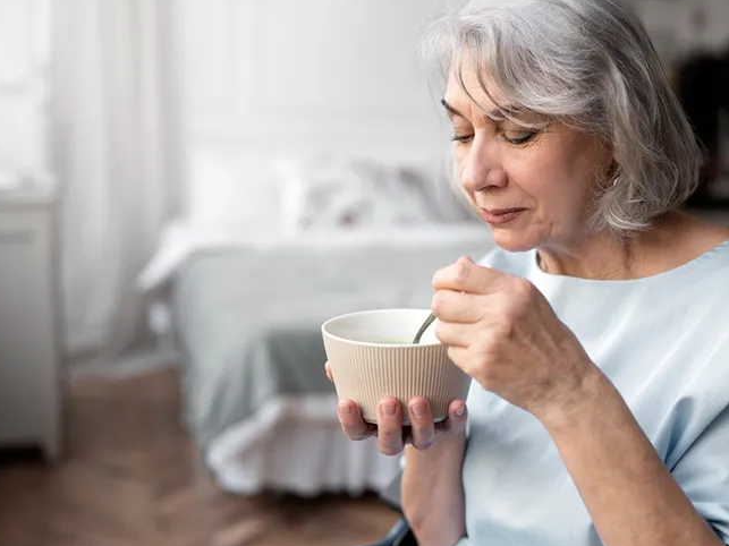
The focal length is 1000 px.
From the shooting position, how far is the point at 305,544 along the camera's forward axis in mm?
2472

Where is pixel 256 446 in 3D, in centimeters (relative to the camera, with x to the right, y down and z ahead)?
(-27, 44, 257)

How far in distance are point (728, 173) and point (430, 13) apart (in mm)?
8634

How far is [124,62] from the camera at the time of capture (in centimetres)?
406

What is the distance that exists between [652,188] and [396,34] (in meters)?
3.59

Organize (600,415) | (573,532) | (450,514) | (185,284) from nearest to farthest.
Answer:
(600,415) → (573,532) → (450,514) → (185,284)

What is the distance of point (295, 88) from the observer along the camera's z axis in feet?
14.3

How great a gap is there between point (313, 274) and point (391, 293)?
15.4 inches

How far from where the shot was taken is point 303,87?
4.37 metres

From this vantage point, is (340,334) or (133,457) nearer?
(340,334)

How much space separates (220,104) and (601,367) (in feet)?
11.6

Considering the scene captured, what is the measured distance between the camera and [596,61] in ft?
2.97

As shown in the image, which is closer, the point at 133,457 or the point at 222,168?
the point at 133,457

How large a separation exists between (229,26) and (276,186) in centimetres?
72

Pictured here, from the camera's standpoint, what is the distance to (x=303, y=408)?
2.54m

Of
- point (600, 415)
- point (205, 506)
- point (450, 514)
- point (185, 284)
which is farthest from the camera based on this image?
point (185, 284)

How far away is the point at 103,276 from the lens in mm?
4141

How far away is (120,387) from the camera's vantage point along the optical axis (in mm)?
3879

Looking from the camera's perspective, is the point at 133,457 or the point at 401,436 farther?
the point at 133,457

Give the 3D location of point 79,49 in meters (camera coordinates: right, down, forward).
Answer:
(-1.12, -0.88, 4.00)

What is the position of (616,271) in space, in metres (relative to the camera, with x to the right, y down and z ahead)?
(0.26, 0.00, 1.04)

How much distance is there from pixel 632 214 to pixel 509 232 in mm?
125

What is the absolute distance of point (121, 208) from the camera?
4.15 m
